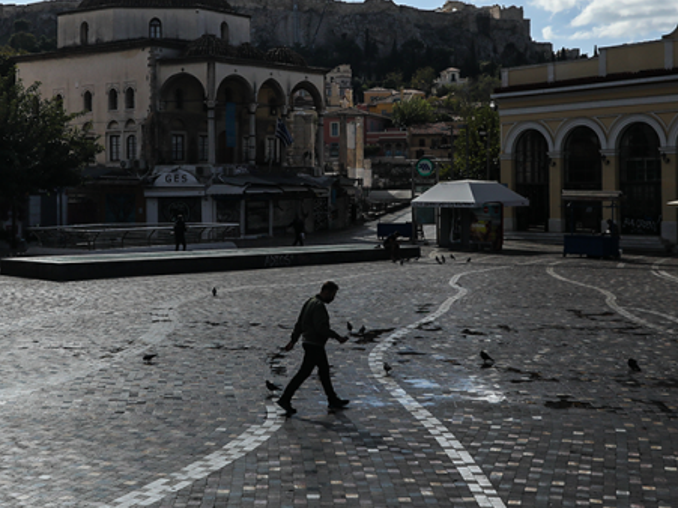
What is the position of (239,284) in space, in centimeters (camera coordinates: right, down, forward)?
(-267, 83, 2603)

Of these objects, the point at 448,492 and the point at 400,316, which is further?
the point at 400,316

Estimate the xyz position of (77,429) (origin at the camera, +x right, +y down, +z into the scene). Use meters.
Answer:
(-2.71, 1.82, 10.11)

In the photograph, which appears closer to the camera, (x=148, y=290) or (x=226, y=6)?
(x=148, y=290)

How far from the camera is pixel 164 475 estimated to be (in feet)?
27.7

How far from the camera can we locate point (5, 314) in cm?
1958

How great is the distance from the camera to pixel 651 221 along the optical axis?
43985mm

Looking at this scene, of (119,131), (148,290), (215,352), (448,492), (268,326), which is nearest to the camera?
(448,492)

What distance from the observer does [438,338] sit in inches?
633

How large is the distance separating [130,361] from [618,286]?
15420 mm

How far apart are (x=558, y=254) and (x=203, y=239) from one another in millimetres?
15036

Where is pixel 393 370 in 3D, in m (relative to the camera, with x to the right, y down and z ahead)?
(0.76, 1.63, 13.36)

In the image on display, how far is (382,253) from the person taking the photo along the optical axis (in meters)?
35.9

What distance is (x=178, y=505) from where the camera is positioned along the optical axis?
762 centimetres

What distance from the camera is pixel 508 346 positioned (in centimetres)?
1528

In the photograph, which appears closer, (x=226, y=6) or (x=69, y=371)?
(x=69, y=371)

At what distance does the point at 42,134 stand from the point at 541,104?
2406 centimetres

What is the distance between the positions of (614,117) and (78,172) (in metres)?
24.8

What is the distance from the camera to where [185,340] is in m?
16.0

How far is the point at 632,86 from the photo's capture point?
143ft

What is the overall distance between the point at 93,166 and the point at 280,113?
1195cm

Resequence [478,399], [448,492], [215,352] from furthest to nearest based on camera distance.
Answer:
1. [215,352]
2. [478,399]
3. [448,492]

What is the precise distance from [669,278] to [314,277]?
10493 mm
